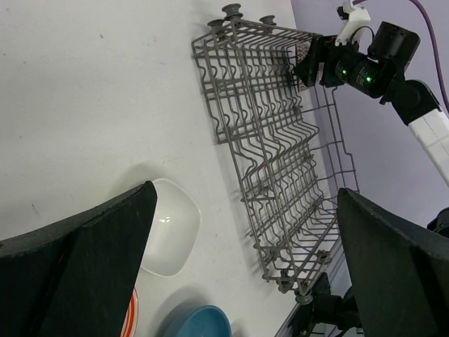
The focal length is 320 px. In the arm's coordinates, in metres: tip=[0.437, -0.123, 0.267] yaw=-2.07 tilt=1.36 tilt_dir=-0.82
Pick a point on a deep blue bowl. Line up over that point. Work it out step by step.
Deep blue bowl: pixel (204, 329)
Going straight down, the gripper lands at: (24, 219)
Gap right in the image: about 0.241 m
Gap up in the image: about -0.126 m
Image right, in the arm's axes = (cos(yaw), sin(yaw)) = (cos(-2.07), sin(-2.07)) = (-0.479, -0.878)
Image up, in the arm's axes = (-sin(yaw), cos(yaw)) = (0.878, -0.479)
Move = gap right * image right + gap up * image up = 0.241 * (-0.479, -0.878) + (-0.126) * (0.878, -0.479) = (-0.226, -0.151) m
Goal = tip + move = (0.437, -0.123) + (-0.226, -0.151) = (0.211, -0.274) m
Distance to move = sqrt((-0.226)^2 + (-0.151)^2) = 0.272 m
Lined up to begin with (within 0.02 m)? 0.272 >= 0.02, so no
